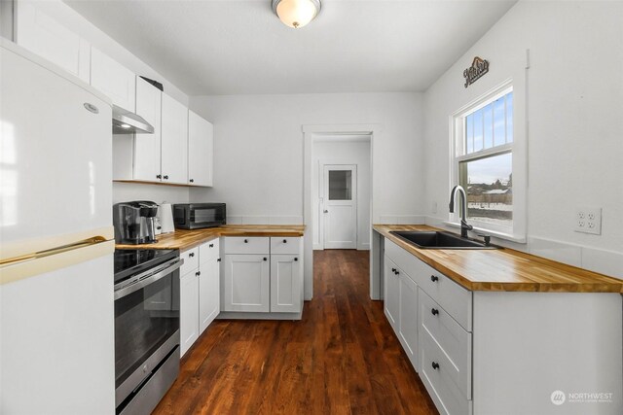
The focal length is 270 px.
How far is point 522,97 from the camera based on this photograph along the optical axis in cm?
163

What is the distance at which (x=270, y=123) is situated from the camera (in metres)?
3.22

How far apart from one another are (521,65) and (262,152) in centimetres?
245

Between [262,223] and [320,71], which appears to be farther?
[262,223]

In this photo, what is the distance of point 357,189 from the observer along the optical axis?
241 inches

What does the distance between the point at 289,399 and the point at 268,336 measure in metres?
0.79

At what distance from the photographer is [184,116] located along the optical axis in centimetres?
262

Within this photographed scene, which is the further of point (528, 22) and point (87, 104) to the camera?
point (528, 22)

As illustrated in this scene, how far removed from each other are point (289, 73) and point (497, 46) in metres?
1.70

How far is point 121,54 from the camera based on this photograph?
2.13 m

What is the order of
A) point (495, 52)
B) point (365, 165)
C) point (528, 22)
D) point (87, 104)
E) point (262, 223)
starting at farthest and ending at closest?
point (365, 165) > point (262, 223) > point (495, 52) > point (528, 22) > point (87, 104)

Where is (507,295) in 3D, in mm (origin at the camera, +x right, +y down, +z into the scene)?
(795, 359, 1104)

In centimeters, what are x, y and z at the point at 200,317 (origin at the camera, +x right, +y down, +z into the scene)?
(-91, 90, 223)

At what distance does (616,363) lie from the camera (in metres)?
1.08

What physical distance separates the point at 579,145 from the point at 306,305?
2.62 metres

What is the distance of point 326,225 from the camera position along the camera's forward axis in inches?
245

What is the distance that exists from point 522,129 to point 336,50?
1.47 meters

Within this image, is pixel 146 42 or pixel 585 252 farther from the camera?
pixel 146 42

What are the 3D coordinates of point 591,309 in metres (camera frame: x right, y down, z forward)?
(1.11, 0.40, 1.08)

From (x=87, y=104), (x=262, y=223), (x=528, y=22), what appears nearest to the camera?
(x=87, y=104)

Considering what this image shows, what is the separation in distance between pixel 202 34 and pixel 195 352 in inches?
95.2

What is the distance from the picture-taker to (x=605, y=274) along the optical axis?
3.82 ft

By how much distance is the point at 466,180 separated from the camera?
7.96 feet
